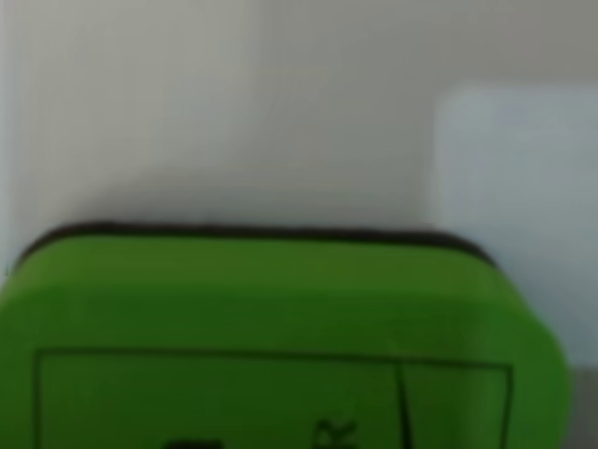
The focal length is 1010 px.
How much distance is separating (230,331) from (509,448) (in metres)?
0.027

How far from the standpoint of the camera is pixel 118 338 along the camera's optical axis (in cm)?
8.7

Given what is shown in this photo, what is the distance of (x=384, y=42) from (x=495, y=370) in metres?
0.035

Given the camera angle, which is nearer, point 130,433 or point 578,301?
point 130,433

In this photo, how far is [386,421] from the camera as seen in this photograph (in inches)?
3.56

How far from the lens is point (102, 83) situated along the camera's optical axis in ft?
0.349

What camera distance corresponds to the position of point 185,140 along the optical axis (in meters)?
0.108

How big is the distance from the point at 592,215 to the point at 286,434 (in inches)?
1.68

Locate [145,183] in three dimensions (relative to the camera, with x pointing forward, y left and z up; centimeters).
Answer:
(11.0, 1.7, 0.4)

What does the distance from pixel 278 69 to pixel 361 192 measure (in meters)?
0.016

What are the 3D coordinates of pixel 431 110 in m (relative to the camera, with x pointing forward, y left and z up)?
(0.107, -0.014, 0.012)

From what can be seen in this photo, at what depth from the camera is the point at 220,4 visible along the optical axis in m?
0.103

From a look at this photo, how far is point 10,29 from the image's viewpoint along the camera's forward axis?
105 millimetres

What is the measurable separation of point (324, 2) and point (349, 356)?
1.45 inches

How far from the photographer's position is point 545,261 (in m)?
0.112

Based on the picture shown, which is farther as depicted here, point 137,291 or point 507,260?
point 507,260

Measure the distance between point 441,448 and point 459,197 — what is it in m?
0.030

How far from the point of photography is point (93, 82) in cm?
10.6

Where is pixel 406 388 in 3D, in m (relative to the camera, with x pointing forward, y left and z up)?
(0.090, -0.009, -0.014)

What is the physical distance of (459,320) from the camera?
0.089 m
